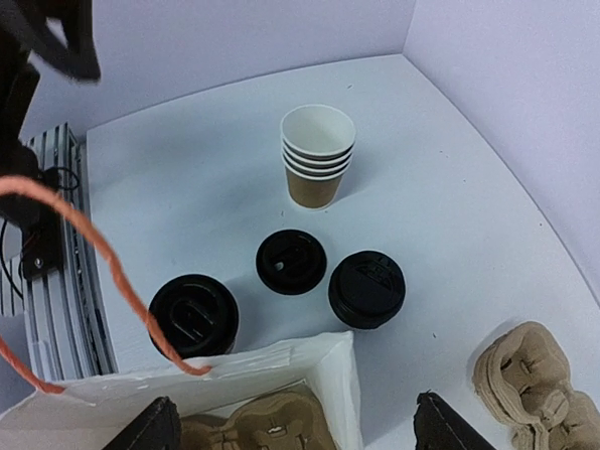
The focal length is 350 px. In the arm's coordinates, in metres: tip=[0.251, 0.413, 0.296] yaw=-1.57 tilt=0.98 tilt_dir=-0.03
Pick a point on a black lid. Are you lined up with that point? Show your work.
Black lid: at (291, 259)
Spot straight below the gripper: (285, 420)
Gap right in the picture: about 0.007 m
Gap up in the picture: about 0.193 m
Picture right, in the arm's axes = (cos(yaw), sin(yaw)) = (cos(-1.57), sin(-1.57)) = (0.001, -1.000)
Picture up, in the arm's axes = (-sin(yaw), cos(yaw)) = (1.000, 0.001)
Move = gap right * picture right + gap up * picture up = 0.007 * (0.001, -1.000) + 0.193 * (1.000, 0.001) = (0.193, -0.007) m
New position = tip + move = (0.251, 0.413) + (0.193, -0.007) = (0.444, 0.406) m
Distance to move = sqrt(0.193^2 + (-0.007)^2) = 0.193 m
Lined up (within 0.02 m)? 0.193 >= 0.02, so no
